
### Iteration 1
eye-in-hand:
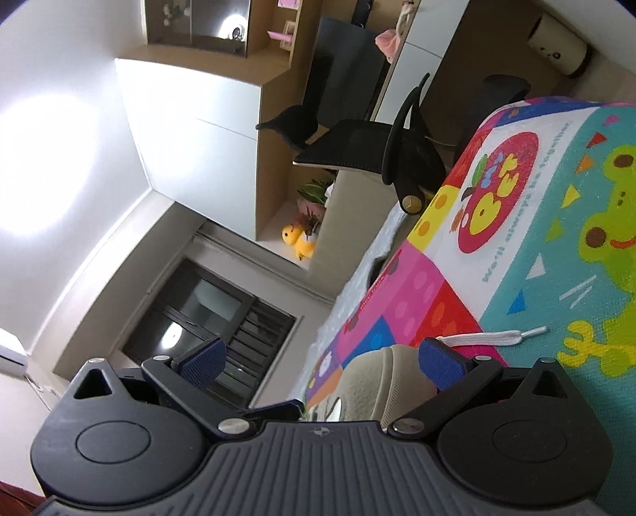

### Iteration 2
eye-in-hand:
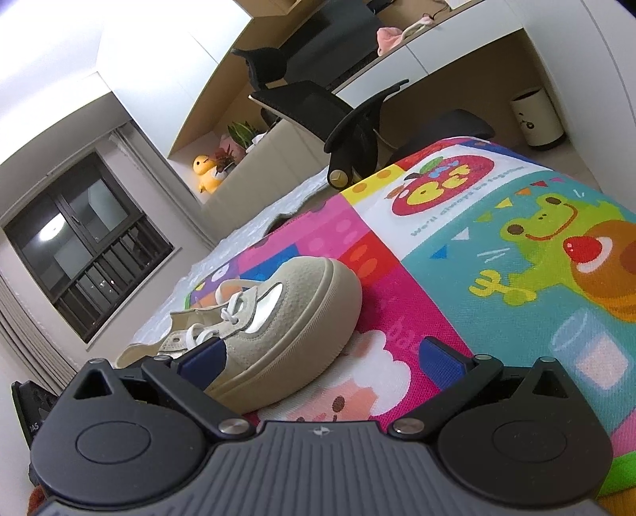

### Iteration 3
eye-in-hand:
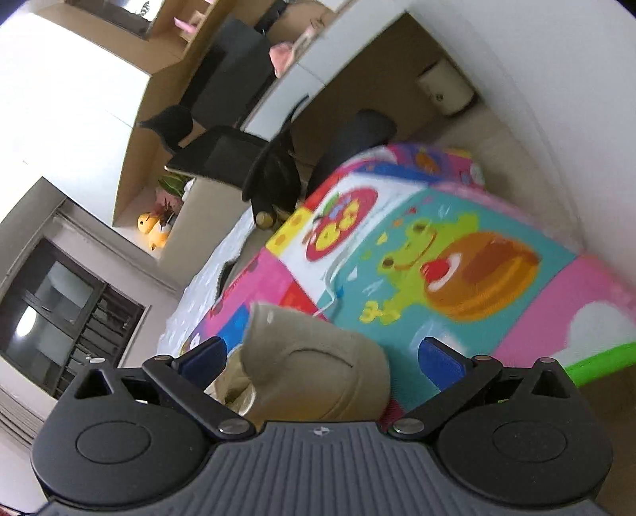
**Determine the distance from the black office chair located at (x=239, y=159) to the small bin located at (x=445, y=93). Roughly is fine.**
Close to 3 feet.

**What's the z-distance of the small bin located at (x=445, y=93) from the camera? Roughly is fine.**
I'd say 4 feet.

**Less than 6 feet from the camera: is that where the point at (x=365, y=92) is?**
Yes.

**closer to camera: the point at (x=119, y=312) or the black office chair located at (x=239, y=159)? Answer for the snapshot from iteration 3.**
Looks like the black office chair located at (x=239, y=159).

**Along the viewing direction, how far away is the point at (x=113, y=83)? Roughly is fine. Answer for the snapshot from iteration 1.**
5 feet.

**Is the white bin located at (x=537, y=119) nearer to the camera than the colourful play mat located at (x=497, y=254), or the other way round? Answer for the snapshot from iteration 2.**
The colourful play mat is nearer.

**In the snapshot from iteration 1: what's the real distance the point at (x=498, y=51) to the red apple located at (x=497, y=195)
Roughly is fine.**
The distance is about 5 feet.

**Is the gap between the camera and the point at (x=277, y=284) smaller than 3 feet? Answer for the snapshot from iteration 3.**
Yes.

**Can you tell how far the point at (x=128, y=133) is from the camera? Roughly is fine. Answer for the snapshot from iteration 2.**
The point at (x=128, y=133) sits about 8 feet away.

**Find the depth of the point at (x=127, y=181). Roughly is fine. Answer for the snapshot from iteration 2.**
The camera is 8 feet from the point at (x=127, y=181).

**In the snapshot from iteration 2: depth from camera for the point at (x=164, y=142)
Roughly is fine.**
7 feet from the camera.

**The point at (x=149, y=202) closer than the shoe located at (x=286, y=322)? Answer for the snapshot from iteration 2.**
No.

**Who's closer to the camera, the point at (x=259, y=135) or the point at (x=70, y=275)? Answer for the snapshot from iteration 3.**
The point at (x=259, y=135) is closest.

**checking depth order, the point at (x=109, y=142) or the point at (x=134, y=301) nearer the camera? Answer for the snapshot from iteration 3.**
The point at (x=109, y=142), by the look of it.

